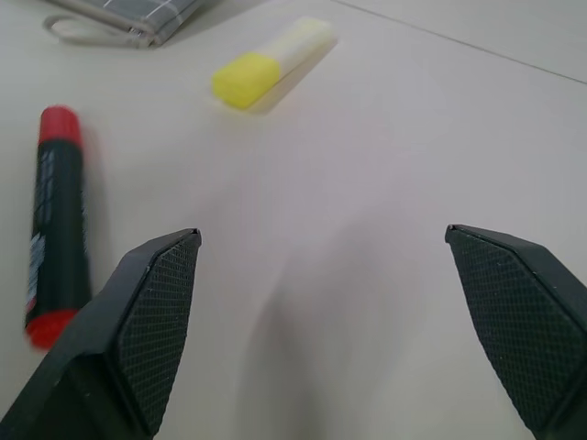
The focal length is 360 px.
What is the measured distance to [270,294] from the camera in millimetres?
134

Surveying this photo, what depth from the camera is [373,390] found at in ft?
0.376

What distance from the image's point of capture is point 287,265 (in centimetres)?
14.2

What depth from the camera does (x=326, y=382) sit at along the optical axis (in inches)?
4.57

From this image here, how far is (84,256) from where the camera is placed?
128mm

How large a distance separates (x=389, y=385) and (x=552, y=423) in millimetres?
58

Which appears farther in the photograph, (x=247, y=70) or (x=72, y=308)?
(x=247, y=70)

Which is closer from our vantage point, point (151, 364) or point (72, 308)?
point (151, 364)

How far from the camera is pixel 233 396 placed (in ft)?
0.360

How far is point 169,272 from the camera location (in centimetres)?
7.8

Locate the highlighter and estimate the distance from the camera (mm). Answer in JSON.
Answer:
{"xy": [271, 61], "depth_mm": 208}

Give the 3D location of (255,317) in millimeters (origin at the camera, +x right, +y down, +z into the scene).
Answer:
(-12, 35, 128)

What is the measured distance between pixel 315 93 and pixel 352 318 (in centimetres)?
14.6

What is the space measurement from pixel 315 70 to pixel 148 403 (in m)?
0.223

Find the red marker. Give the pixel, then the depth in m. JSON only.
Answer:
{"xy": [54, 221], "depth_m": 0.128}

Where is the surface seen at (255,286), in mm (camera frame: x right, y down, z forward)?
(-12, 25, 136)

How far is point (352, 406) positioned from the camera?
0.112m

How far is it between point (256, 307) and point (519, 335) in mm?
83

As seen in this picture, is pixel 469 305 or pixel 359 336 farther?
pixel 359 336
